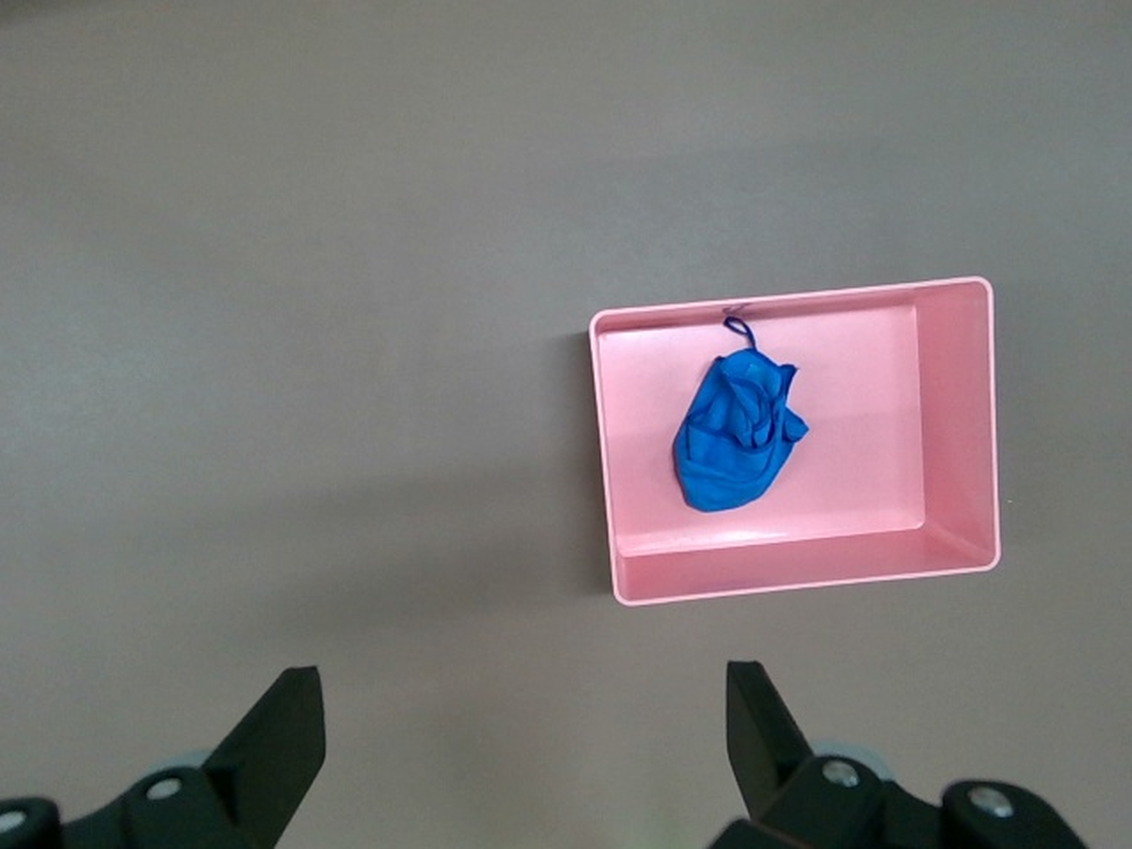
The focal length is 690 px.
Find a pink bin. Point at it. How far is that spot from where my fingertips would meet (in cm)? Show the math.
Where the fingertips would meet: at (524, 676), depth ≈ 16.4 cm
Pink bin: at (887, 494), depth ≈ 65.5 cm
Forward = object depth − fingertip depth = 65.5 − 16.4 = 49.1 cm
Right of the fingertips ≈ 31.5 cm
Down from the fingertips ≈ 0.5 cm
Total distance = √(forward² + right² + down²) = √(49.1² + 31.5² + 0.5²) = 58.3 cm
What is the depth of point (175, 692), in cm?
67.4
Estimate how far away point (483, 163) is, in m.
0.622
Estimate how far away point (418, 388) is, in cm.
64.3
